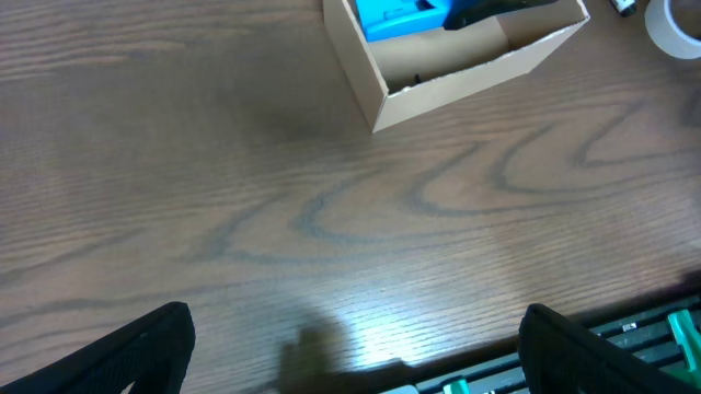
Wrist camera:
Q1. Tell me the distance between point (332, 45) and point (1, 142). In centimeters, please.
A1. 34.6 centimeters

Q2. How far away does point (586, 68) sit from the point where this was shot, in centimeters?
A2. 39.7 centimeters

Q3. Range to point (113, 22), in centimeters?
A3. 37.2 centimeters

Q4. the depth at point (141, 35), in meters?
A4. 0.372 meters

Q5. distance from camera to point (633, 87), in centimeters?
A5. 39.7 centimeters

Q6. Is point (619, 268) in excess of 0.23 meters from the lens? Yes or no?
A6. Yes

